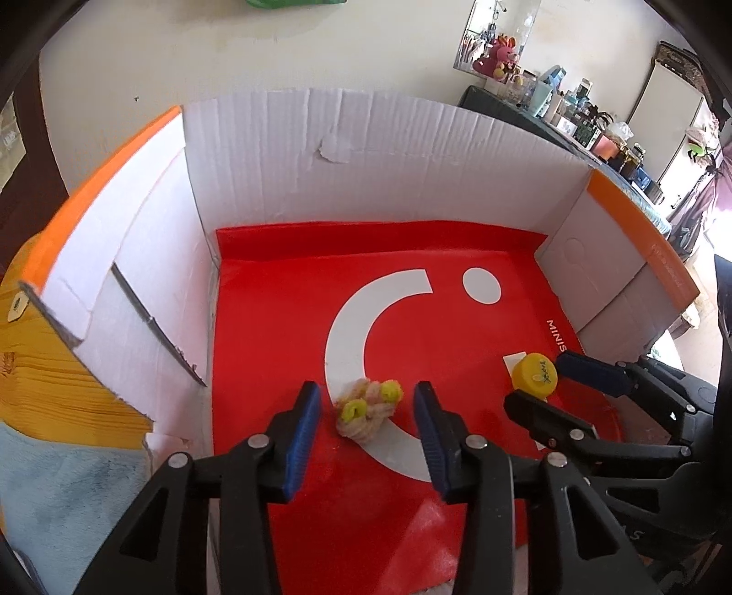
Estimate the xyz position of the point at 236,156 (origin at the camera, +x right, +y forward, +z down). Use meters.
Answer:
(-0.067, 0.115, -0.082)

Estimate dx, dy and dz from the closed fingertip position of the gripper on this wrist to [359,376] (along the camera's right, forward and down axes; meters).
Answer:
(-0.004, 0.013, -0.004)

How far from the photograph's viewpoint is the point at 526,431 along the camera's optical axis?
136mm

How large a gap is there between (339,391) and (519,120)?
100.3cm

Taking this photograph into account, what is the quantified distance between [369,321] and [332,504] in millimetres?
101

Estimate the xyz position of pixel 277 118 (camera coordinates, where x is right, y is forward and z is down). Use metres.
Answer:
(-0.044, 0.106, -0.097)

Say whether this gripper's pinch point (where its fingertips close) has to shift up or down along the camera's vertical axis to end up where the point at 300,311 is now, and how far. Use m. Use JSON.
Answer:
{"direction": "up", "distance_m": 0.038}

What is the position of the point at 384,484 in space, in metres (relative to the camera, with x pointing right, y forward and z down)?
(0.008, 0.113, 0.078)

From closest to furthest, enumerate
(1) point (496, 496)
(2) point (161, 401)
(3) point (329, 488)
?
1. (1) point (496, 496)
2. (2) point (161, 401)
3. (3) point (329, 488)

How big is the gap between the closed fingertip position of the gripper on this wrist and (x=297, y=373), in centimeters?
3.7

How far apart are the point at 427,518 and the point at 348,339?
103mm

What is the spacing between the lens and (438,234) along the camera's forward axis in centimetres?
19.0

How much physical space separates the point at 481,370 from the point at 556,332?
84 mm

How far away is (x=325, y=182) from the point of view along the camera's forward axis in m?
0.14

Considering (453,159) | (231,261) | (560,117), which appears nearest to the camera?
(453,159)

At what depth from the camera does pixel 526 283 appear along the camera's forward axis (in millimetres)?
205

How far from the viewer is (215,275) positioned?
0.16 metres

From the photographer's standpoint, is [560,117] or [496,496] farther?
[560,117]

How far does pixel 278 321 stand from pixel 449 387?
0.336 feet

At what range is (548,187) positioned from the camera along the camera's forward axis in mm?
163

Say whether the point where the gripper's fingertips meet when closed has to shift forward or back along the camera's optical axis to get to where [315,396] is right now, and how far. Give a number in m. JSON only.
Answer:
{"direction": "back", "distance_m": 0.018}

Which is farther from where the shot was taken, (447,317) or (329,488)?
(447,317)

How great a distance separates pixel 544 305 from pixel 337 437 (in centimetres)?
18.5

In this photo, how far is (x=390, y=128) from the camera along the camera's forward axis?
4.90 inches

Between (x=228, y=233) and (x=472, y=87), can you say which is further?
(x=472, y=87)

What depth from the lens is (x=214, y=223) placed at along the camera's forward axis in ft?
0.47

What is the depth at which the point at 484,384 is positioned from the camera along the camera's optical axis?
151 mm
